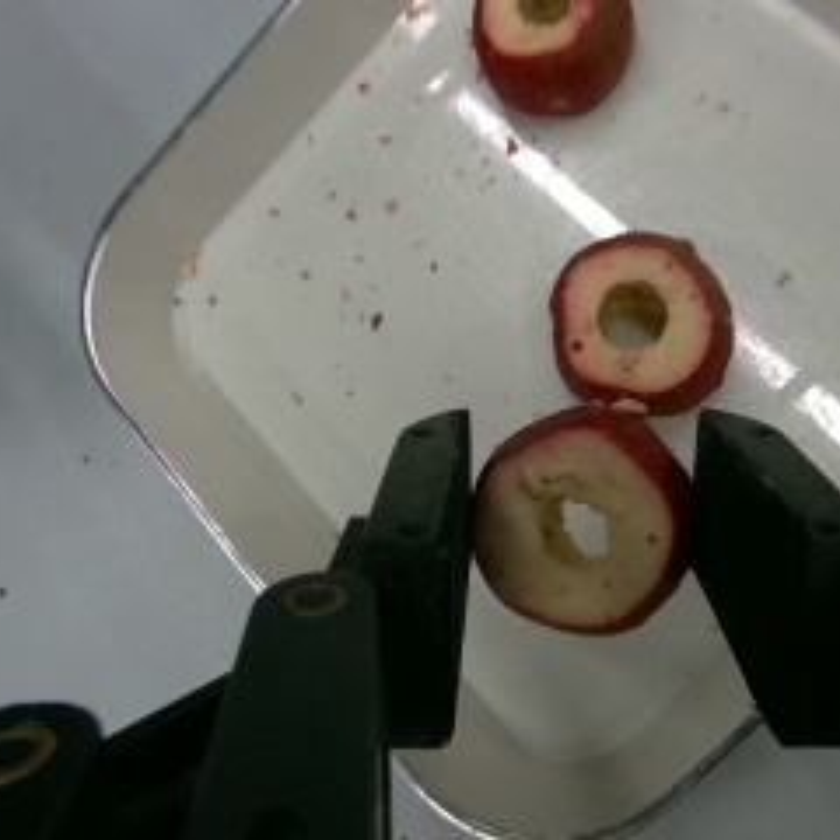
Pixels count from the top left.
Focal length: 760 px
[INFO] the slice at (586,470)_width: 2.3 cm
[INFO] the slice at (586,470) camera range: 8.3 cm
